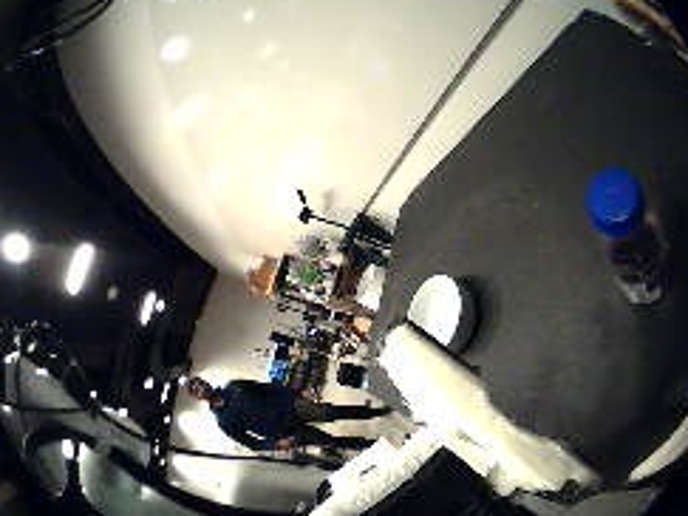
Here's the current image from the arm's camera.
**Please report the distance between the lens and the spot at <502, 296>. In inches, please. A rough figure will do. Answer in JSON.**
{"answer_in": 13}

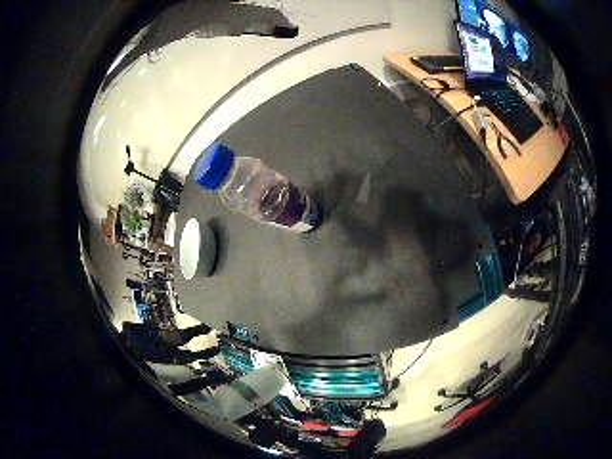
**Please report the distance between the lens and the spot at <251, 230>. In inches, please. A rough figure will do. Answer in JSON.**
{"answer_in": 12}

